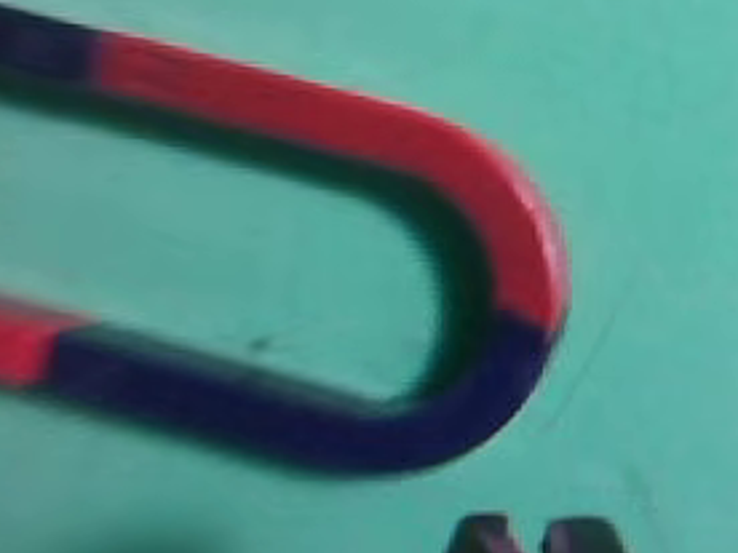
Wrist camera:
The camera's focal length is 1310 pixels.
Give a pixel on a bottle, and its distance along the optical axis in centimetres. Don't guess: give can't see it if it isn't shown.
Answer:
can't see it
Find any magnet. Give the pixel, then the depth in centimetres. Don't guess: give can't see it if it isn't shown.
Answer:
<346, 423>, 28.2cm
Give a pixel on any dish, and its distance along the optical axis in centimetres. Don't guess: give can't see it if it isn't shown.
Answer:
can't see it
